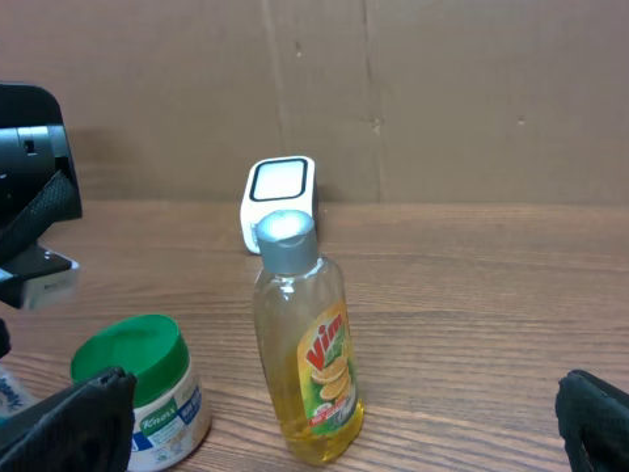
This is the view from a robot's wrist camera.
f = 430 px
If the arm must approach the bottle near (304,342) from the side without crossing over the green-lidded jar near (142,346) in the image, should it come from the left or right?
Right.
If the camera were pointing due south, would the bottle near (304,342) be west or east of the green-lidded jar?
West.
